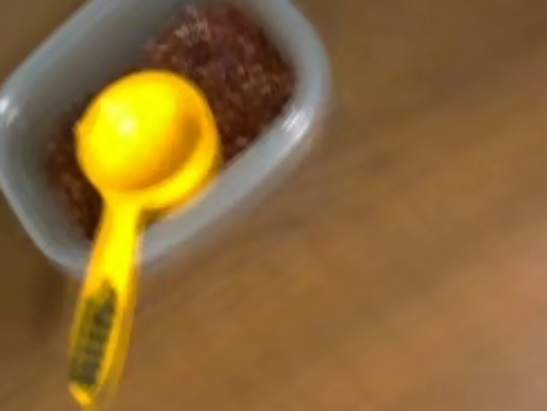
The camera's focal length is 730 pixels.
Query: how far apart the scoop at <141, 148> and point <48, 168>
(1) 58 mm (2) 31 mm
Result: 1
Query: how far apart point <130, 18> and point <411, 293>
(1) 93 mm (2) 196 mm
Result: 2
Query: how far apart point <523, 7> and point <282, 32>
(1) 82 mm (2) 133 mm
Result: 2
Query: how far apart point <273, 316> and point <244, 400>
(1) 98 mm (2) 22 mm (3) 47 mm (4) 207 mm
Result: 3
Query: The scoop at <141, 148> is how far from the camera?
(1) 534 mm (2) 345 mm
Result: 2
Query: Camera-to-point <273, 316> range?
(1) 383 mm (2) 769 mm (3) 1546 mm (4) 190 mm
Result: 1
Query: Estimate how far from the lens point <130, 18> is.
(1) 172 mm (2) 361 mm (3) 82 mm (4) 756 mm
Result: 2
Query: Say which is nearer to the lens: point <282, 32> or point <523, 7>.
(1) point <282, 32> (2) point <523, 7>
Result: 1
